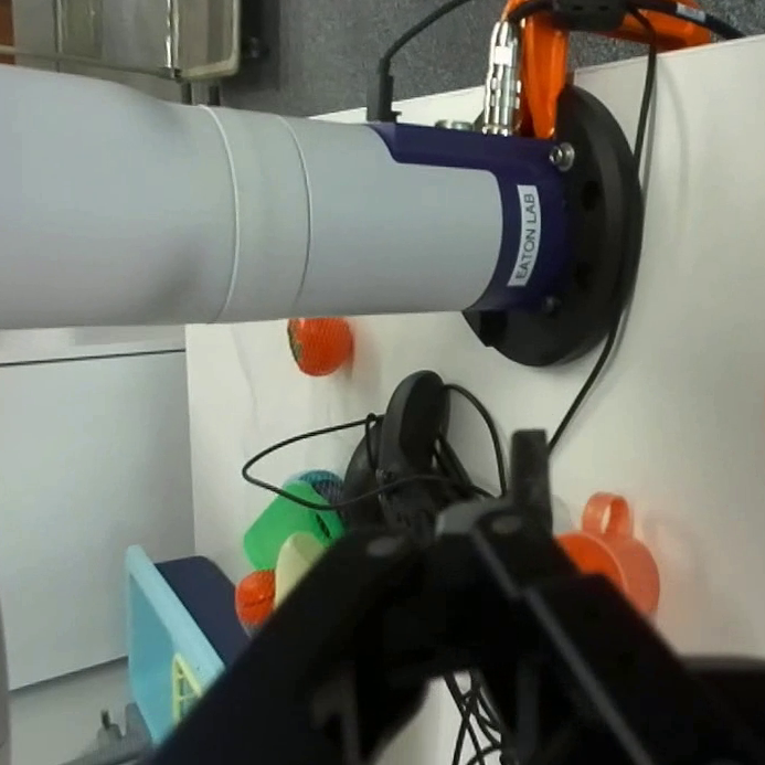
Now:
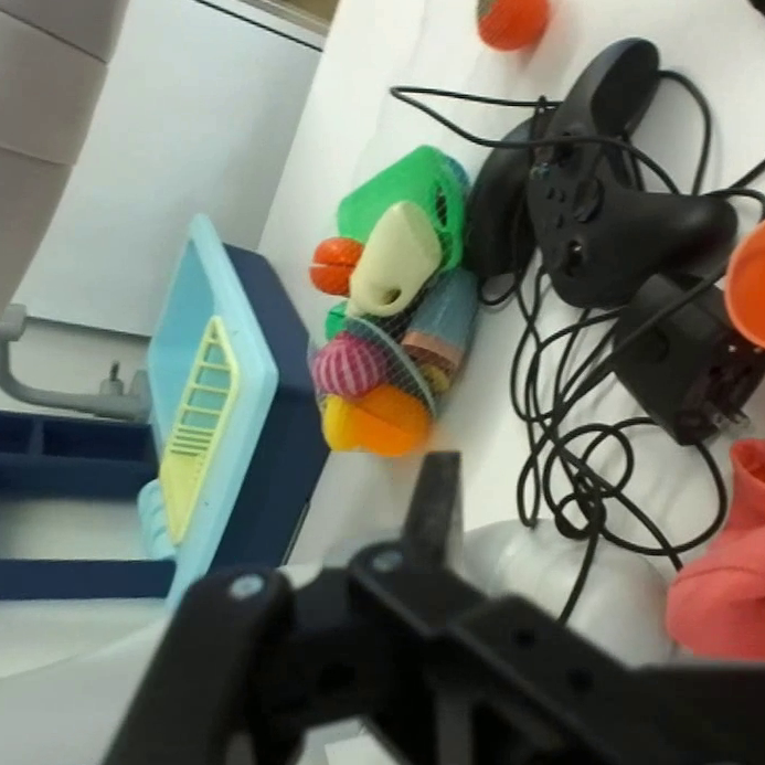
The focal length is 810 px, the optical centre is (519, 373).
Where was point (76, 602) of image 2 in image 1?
out of view
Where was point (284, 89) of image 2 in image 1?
[167, 396]
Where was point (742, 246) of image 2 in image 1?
hidden
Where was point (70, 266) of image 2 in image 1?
[31, 632]
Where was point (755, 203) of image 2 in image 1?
hidden
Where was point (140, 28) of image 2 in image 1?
[21, 406]
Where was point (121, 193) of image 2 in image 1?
[55, 548]
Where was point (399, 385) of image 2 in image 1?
hidden
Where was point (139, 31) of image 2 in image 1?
[21, 409]
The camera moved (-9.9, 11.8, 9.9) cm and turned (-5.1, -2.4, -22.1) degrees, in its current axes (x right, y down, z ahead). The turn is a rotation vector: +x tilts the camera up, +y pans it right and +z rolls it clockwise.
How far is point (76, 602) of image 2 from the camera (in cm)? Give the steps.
Same point in image 1: out of view, so can't triangulate
Estimated depth ~ 72.3 cm
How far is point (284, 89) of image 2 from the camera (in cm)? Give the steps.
Same point in image 1: (167, 396)
Lens distortion: small
Without the rotation = (167, 396) rotated by (5.1, 2.4, 22.1) degrees = (234, 199)
Shift in y = 199 - 89 = 110 px
Pixels from centre = 199 - 373 = -174 px
Depth = (focal length * move down - pixels from centre * move ahead) / shift = (810 * 11.8 - (-174) * 9.9) / 110 = (9558 - (-1722.6)) / 110 = 11280.6 / 110 = 102.6 cm
